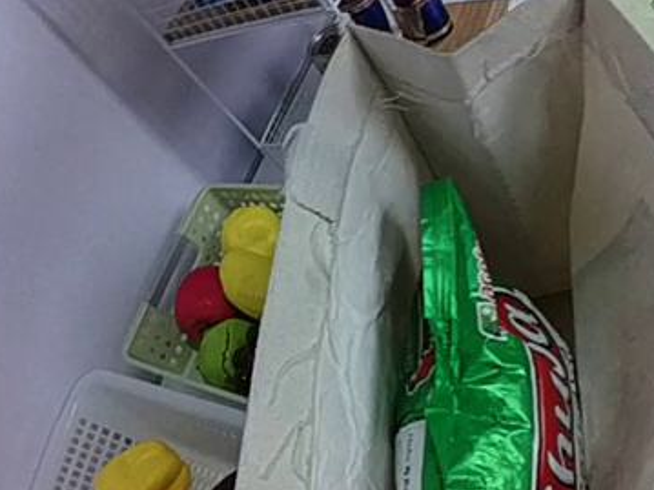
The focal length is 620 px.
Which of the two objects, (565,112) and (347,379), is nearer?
(347,379)

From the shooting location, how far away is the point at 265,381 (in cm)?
22.6

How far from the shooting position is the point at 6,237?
21.27 inches

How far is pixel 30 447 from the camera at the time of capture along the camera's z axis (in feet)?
1.826

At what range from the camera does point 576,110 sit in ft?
0.979

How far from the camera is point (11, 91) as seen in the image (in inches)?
21.02

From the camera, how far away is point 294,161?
0.884 feet

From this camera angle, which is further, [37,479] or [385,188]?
[37,479]

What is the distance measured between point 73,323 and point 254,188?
0.764 feet

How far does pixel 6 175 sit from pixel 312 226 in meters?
0.409

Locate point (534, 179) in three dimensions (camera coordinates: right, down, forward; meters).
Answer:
(0.114, -0.037, 0.328)

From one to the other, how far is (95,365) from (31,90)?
0.288 meters

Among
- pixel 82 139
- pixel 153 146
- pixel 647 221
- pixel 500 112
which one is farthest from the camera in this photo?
pixel 153 146

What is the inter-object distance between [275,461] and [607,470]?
0.143m

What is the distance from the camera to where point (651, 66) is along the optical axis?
8.62 inches

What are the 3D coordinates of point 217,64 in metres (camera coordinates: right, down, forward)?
(-0.137, -0.221, 0.739)

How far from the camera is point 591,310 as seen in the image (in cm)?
29.9

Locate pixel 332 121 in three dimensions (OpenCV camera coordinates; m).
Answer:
(0.002, -0.057, 0.284)

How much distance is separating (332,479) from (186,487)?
1.265 feet

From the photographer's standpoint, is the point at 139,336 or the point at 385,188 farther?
the point at 139,336

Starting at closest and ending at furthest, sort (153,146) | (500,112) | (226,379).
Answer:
(500,112)
(226,379)
(153,146)

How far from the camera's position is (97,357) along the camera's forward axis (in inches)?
24.62

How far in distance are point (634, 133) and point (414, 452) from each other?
164 millimetres
